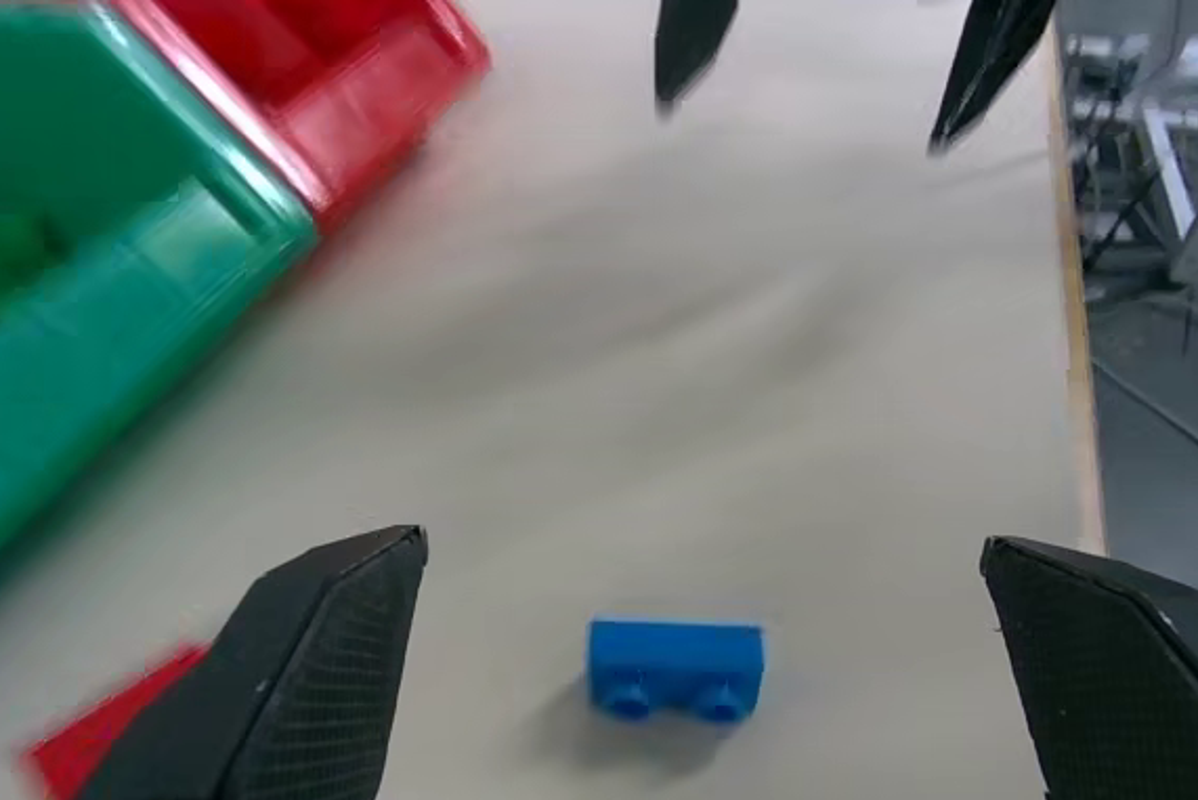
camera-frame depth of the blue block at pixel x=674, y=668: 6.2 inches
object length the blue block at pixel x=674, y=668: 1.3 inches
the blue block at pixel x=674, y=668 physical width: 0.7 inches
